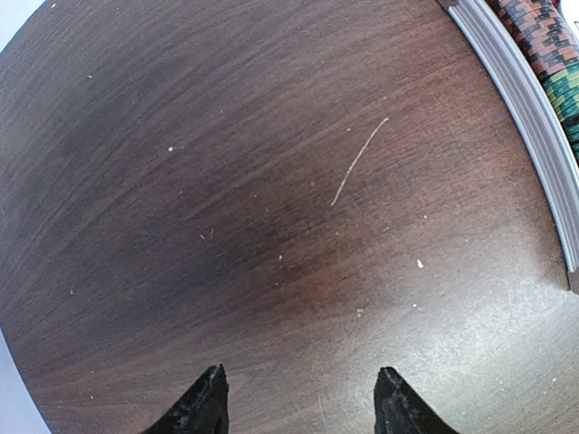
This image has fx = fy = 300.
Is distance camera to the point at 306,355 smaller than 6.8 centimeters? No.
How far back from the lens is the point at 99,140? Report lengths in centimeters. 17.5 centimeters.
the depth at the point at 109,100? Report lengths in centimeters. 17.4 centimeters.
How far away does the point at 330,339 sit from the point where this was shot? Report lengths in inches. 6.0 inches.
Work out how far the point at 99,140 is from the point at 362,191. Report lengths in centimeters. 17.7 centimeters.
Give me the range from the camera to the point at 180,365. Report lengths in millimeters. 165 millimeters.
